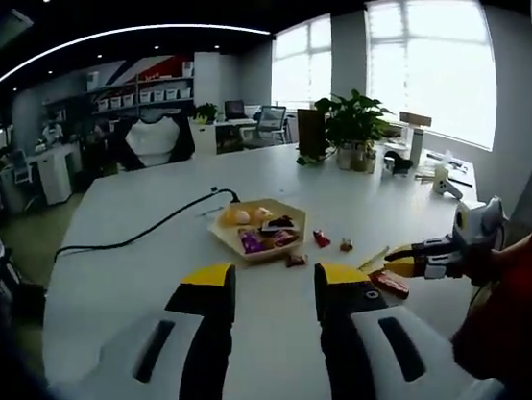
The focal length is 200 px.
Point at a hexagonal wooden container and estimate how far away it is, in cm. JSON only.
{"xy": [225, 231], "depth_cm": 42.2}
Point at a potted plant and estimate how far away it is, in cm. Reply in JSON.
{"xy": [354, 124], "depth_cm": 84.6}
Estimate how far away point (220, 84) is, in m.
4.644
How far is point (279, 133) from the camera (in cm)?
265.7
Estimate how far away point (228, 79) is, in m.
4.735
